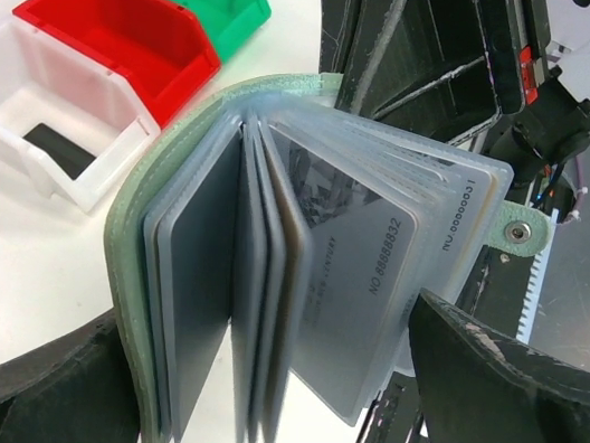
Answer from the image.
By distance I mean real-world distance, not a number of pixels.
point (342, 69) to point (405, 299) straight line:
8.4 centimeters
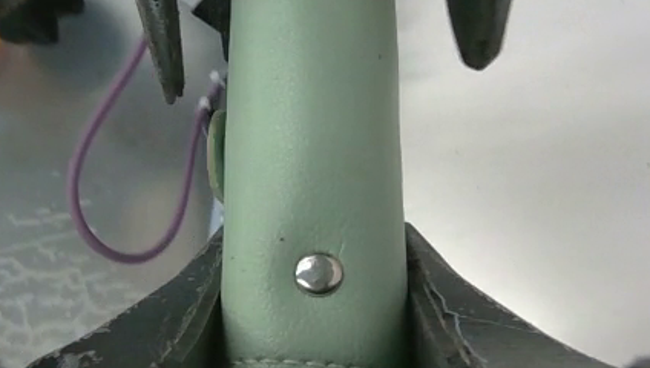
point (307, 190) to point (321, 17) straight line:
3.2 centimeters
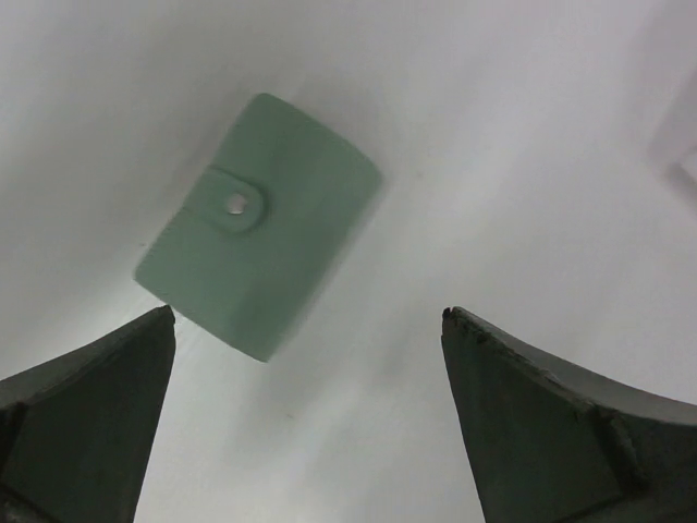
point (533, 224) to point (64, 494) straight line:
23.3 centimeters
